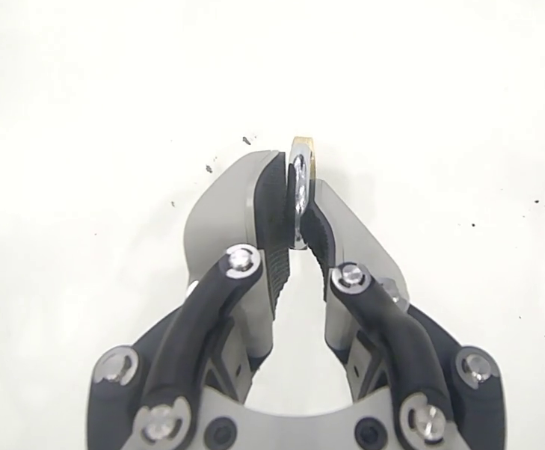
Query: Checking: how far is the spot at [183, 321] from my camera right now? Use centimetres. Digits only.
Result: 7.8
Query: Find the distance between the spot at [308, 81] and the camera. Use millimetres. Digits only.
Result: 174
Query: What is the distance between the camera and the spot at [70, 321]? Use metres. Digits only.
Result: 0.200
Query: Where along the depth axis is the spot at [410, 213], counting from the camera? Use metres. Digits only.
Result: 0.183
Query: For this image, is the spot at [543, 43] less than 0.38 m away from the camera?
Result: Yes
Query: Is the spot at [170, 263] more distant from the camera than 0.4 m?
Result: No
